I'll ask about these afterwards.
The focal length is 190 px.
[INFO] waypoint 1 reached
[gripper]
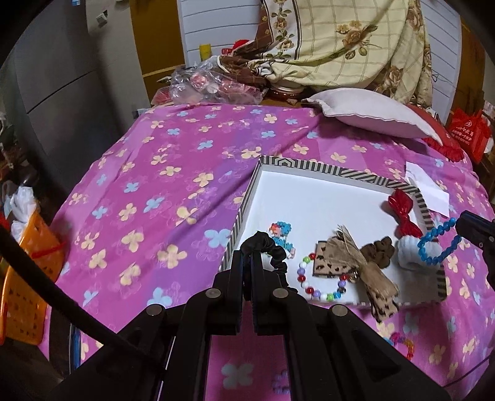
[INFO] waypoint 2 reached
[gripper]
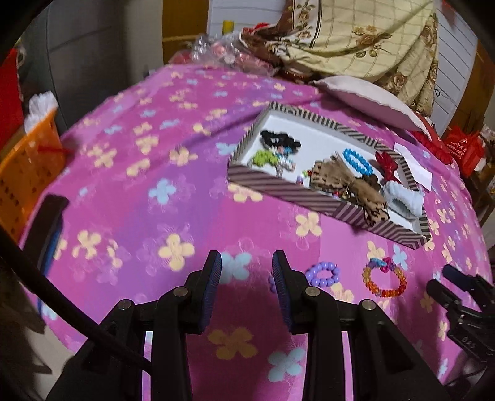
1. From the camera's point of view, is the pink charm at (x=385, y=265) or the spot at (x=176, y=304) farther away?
the pink charm at (x=385, y=265)
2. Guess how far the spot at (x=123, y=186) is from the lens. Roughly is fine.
about 23 centimetres
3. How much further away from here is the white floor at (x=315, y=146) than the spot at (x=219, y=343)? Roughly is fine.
about 19 centimetres
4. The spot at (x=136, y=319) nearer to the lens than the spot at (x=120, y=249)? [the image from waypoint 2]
yep
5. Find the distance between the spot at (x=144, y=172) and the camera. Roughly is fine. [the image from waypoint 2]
about 24 centimetres
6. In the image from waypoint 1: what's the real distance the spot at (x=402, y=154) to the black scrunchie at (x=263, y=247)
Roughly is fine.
about 52 centimetres
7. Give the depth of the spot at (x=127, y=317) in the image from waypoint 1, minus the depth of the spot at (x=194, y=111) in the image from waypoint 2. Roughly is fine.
-18 centimetres
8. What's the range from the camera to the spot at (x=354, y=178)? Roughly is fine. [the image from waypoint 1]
about 30 centimetres
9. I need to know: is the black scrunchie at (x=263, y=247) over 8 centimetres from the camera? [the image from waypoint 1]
yep
